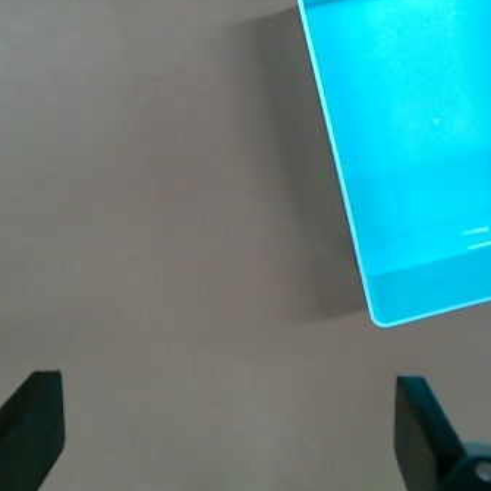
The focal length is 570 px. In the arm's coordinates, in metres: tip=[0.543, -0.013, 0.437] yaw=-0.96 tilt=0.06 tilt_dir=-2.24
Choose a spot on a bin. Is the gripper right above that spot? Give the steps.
Bin: at (488, 282)
Going straight down, the gripper lands at: (250, 166)
Offset right in the picture ≈ 0.231 m
Offset up in the picture ≈ -0.107 m
Picture right, in the arm's axes = (cos(yaw), sin(yaw)) = (cos(-0.96), sin(-0.96)) = (0.574, -0.819)
Picture up, in the arm's axes = (-sin(yaw), cos(yaw)) = (0.819, 0.574)
Move = offset right × picture right + offset up × picture up = 0.231 × (0.574, -0.819) + (-0.107) × (0.819, 0.574) = (0.045, -0.251) m
New position = tip + move = (0.543, -0.013) + (0.045, -0.251) = (0.588, -0.264) m
Length of the move = √(0.045² + (-0.251)²) = 0.255 m
Lined up (within 0.02 m)? 0.255 ≥ 0.02, so no
